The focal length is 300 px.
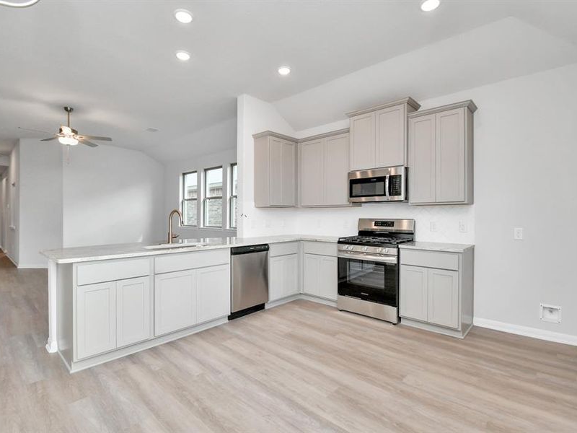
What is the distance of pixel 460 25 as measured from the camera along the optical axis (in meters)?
2.75

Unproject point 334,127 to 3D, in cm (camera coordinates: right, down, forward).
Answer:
(71, -139, 469)

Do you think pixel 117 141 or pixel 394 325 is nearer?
pixel 394 325

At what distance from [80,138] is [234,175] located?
3073 millimetres

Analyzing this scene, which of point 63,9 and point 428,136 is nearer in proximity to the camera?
point 63,9

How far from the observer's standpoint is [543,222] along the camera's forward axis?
3.03 m

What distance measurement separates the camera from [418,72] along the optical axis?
3407 millimetres

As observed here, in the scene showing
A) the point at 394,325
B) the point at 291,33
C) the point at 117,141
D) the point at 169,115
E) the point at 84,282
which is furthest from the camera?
the point at 117,141

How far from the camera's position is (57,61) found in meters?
3.28

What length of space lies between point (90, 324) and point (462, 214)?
12.7ft

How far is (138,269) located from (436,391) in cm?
256

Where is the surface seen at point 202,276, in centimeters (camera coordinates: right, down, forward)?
(-92, 64, 318)

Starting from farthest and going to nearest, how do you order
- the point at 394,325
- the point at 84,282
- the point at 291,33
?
the point at 394,325, the point at 291,33, the point at 84,282

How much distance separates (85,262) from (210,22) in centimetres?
230

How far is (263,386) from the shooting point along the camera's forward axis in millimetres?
2190

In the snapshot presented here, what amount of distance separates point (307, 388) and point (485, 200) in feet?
8.97

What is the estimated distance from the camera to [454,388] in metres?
2.18

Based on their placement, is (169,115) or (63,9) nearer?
(63,9)

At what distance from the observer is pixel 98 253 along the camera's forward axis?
2.51m

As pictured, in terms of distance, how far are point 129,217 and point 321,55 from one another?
6.91 m

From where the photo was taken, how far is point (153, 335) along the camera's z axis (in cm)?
278

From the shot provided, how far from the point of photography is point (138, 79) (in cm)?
378

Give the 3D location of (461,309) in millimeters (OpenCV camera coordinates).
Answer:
(1704, 923, 3013)
